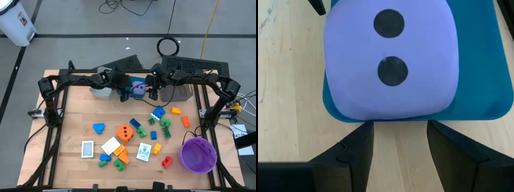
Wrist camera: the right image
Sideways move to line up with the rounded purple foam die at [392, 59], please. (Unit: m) left 0.005 m
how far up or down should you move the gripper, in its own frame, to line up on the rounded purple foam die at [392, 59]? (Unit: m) up 0.043 m
